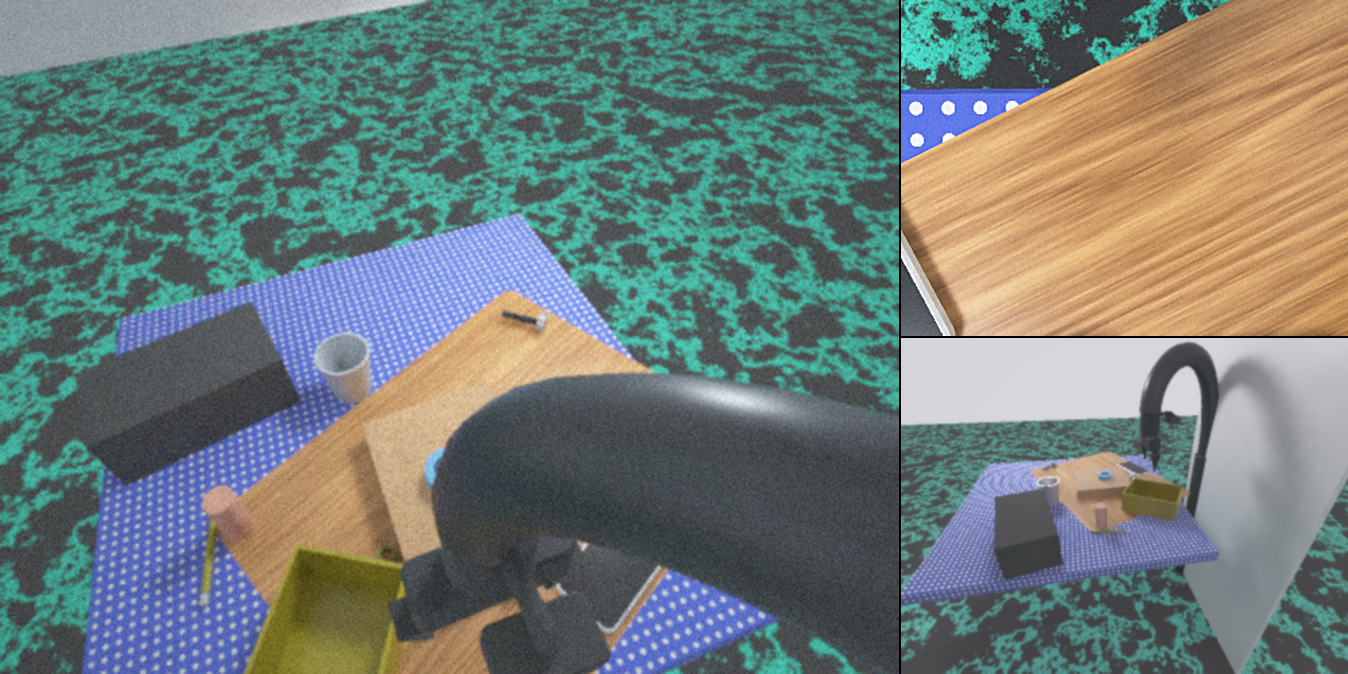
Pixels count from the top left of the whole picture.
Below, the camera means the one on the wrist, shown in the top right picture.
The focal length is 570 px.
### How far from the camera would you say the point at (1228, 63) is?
22.6 cm

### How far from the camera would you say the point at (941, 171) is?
23.4 cm

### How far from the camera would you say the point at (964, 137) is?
23.2 cm

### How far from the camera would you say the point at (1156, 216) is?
23.2 cm

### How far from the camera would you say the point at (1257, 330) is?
23.5 cm

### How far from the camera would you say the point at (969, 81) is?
98.9 cm

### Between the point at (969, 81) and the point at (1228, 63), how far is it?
82.8 cm

